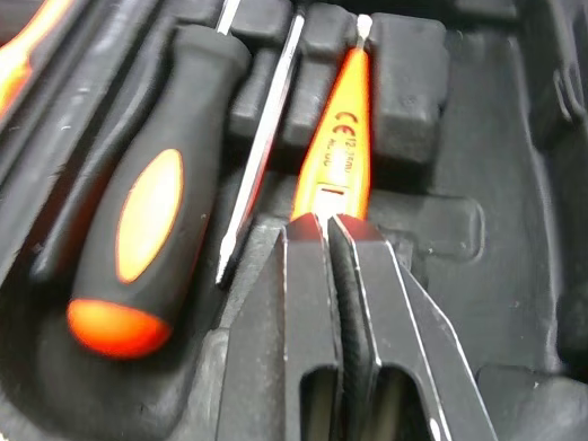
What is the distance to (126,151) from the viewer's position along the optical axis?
0.118 metres

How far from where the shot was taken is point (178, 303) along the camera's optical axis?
100 mm

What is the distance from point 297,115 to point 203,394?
0.077m

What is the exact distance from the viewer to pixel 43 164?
10.8 centimetres

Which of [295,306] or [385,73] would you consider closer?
[295,306]

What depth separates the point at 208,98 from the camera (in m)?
0.124

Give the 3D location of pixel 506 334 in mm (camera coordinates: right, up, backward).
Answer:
(52, -28, -106)

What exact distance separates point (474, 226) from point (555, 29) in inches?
2.74

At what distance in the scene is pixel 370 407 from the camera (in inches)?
2.34

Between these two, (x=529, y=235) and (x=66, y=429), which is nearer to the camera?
(x=66, y=429)

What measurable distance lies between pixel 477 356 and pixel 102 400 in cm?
8.6

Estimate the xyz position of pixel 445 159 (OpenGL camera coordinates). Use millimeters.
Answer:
(45, 18, -132)

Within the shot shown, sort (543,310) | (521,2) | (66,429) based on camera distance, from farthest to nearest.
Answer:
(521,2), (543,310), (66,429)

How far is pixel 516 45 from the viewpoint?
157mm

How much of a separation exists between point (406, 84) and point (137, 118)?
0.075 meters

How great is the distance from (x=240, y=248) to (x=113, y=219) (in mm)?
31

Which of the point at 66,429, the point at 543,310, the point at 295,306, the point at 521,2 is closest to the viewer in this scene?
the point at 295,306

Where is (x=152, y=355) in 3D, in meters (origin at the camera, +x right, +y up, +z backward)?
(-0.032, -0.031, -0.101)

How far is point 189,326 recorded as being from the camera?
0.343 ft

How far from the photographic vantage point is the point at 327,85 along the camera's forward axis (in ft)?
0.429

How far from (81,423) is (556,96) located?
0.485 feet

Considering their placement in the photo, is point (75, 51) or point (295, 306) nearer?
point (295, 306)

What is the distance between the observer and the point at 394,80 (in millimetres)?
126
